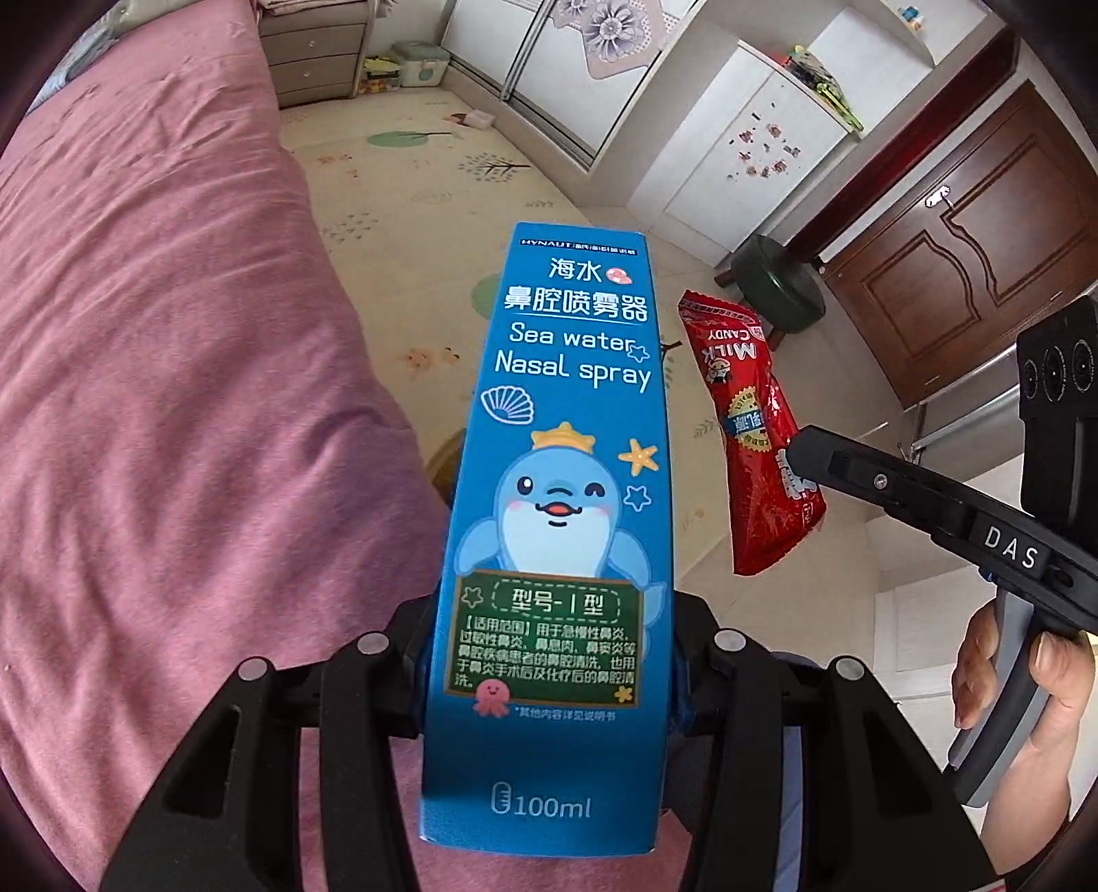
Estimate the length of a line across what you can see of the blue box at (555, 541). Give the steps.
Physical span ≈ 4.4 cm
Edges: (449, 532), (671, 552)
Apparent span = √((671 - 449)² + (552 - 532)²) = 223 px
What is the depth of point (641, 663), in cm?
7.1
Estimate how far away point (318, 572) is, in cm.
10.7
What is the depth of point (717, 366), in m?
0.150
